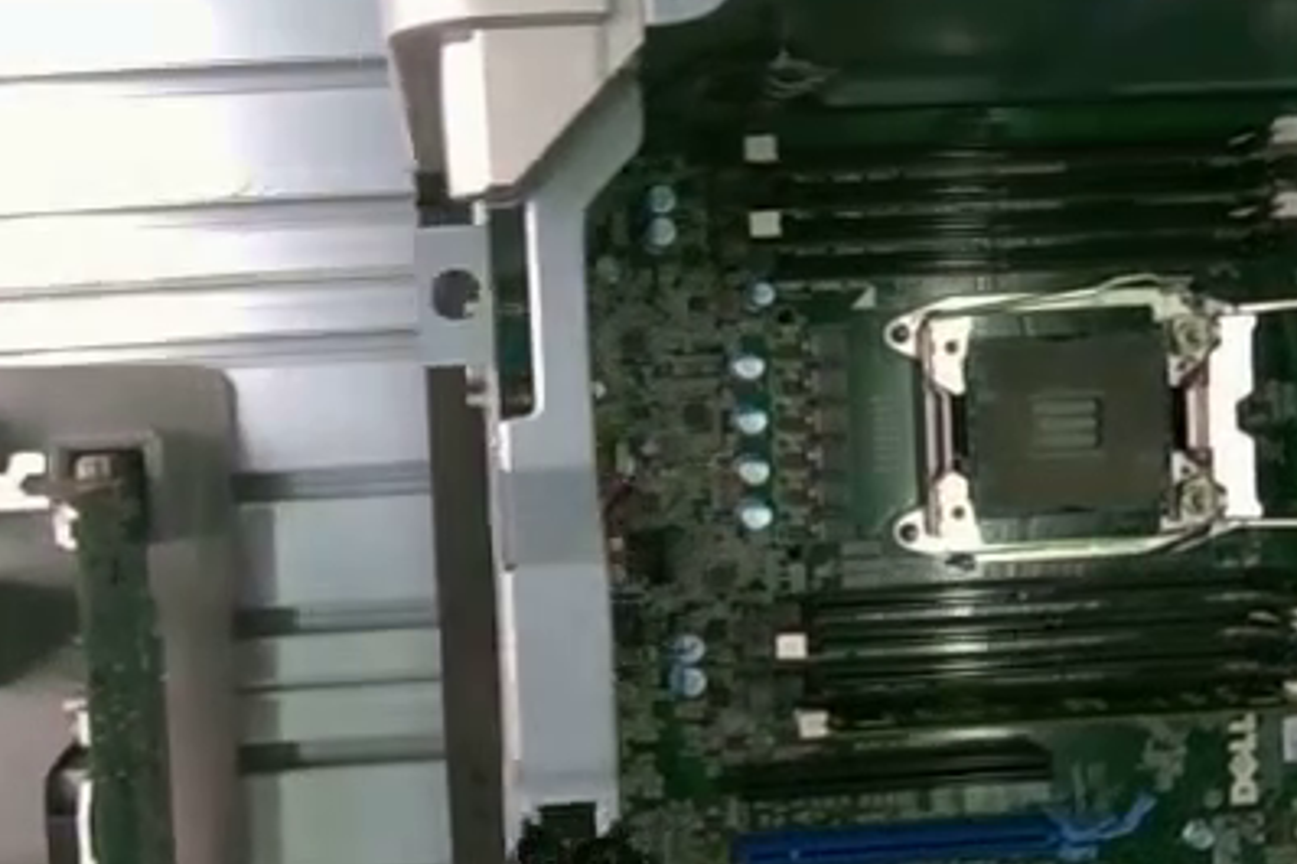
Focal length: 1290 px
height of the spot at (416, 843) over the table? The spot at (416, 843) is 0.0 inches above the table.
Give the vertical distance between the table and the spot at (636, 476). The spot at (636, 476) is 0.7 inches above the table.
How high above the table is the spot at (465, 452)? The spot at (465, 452) is 0.7 inches above the table.
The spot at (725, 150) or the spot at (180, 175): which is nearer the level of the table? Of the spot at (725, 150) and the spot at (180, 175), the spot at (180, 175) is lower.
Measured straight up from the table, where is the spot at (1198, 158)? Measured up from the table, the spot at (1198, 158) is at 0.7 inches.
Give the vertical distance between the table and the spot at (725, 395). The spot at (725, 395) is 0.7 inches above the table.
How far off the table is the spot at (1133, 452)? The spot at (1133, 452) is 0.7 inches above the table.
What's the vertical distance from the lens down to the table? The camera is 14.9 inches above the table.
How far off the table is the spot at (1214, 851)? The spot at (1214, 851) is 0.6 inches above the table.
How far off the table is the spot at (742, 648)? The spot at (742, 648) is 0.7 inches above the table.
